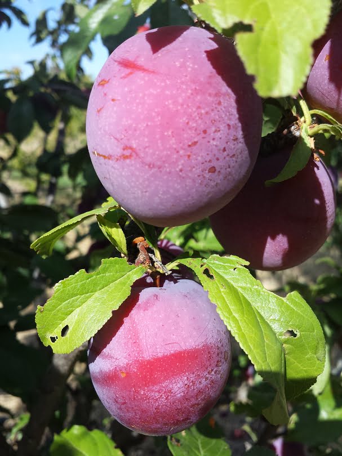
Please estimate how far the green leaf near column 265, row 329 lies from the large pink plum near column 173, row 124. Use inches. approx. 2.8 in
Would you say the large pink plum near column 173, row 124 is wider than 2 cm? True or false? true
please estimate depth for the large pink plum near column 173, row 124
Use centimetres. approx. 17.8 cm
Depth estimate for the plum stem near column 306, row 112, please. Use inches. approx. 8.4 in
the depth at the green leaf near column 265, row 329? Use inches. approx. 7.8 in
